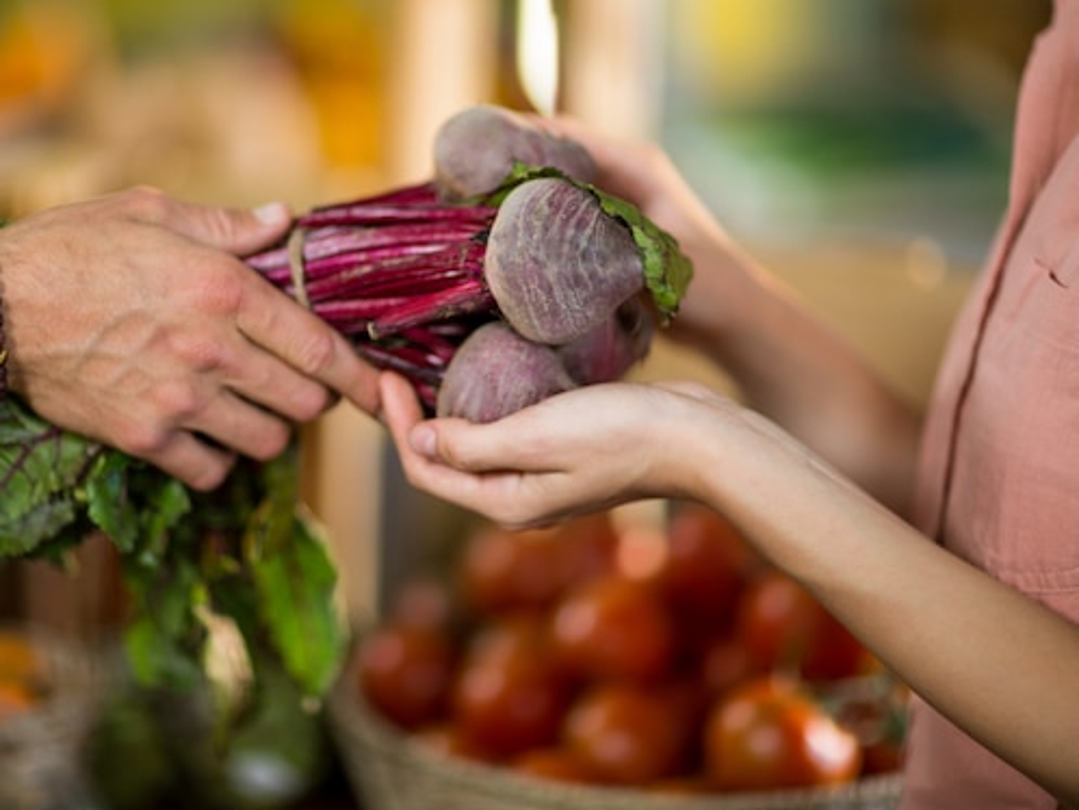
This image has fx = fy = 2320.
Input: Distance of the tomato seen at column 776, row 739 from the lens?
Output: 103.9 centimetres.
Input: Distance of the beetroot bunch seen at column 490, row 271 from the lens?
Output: 87.4 centimetres.
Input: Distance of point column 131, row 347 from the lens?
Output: 91.2 centimetres.
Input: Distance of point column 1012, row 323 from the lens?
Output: 85.7 centimetres.
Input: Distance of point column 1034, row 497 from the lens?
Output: 83.0 centimetres.
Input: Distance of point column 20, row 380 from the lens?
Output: 91.6 centimetres.
